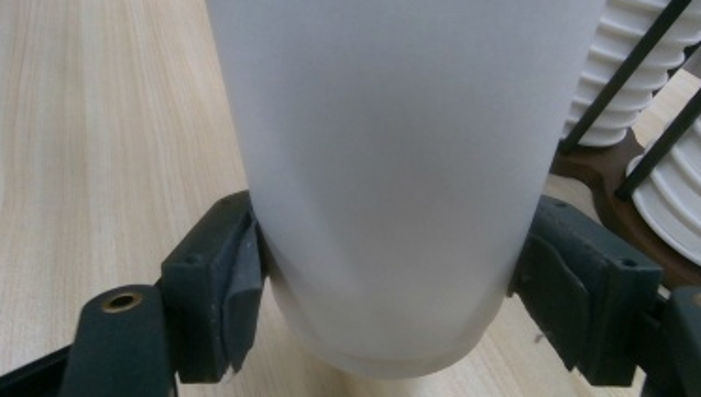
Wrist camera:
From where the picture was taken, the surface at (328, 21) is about 4.4 centimeters away.
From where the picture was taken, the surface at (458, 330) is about 8.0 centimeters away.
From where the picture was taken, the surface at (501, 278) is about 7.7 centimeters away.
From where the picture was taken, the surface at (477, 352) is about 14.8 centimeters away.
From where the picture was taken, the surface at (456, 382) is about 14.0 centimeters away.
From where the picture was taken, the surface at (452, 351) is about 8.4 centimeters away.
